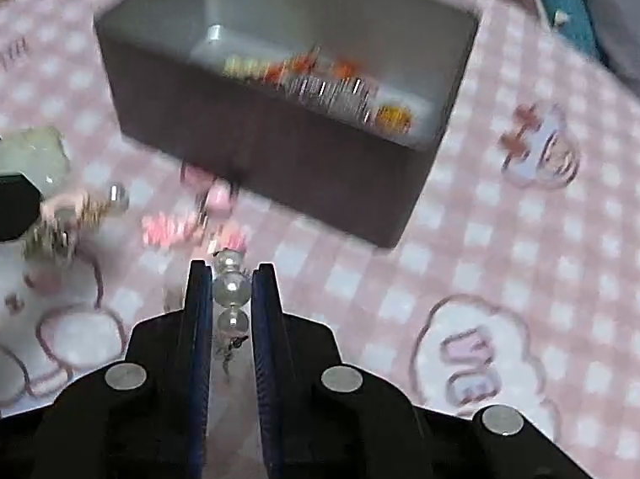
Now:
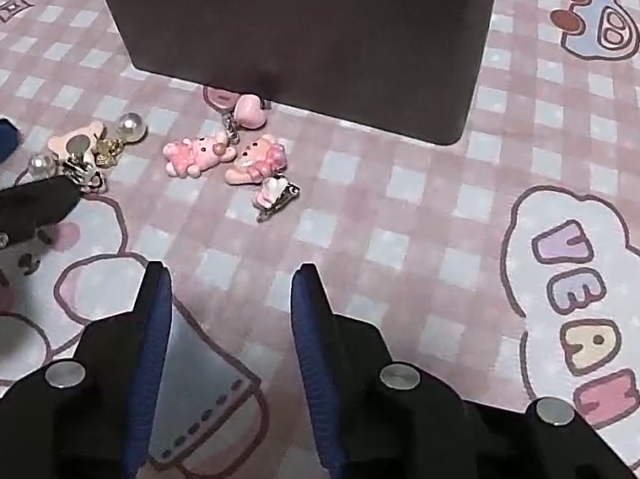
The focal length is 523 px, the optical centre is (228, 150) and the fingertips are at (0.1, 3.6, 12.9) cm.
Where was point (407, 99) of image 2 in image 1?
[356, 206]
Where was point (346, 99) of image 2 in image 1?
[306, 196]
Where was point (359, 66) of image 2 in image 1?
[321, 171]
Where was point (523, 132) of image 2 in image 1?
[452, 246]
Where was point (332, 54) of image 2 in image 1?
[299, 158]
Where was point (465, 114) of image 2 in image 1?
[404, 227]
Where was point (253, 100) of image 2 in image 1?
[224, 186]
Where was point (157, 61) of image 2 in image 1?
[144, 131]
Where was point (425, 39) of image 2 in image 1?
[378, 162]
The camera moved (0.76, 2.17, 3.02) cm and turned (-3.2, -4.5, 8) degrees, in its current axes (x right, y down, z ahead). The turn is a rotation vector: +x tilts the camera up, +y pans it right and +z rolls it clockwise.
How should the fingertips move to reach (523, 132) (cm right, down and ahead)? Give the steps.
Match in image 1: (452, 246)
Lens distortion: too large to triangulate
Depth by eye ~ 16.7 cm
Right of the camera ~ 10.6 cm
Down from the camera ~ -0.6 cm
Offset = (right, down, depth) - fingertips = (10.6, -0.6, 16.7) - (0.1, 3.6, 12.9) = (10.5, -4.2, 3.8) cm
Between the fingers? no
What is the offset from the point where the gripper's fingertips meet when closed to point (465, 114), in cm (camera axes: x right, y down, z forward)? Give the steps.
Match in image 1: (404, 227)
Lens distortion: too large to triangulate
Depth by eye ~ 16.1 cm
Right of the camera ~ 7.9 cm
Down from the camera ~ -1.2 cm
Offset = (right, down, depth) - fingertips = (7.9, -1.2, 16.1) - (0.1, 3.6, 12.9) = (7.8, -4.8, 3.2) cm
Between the fingers? no
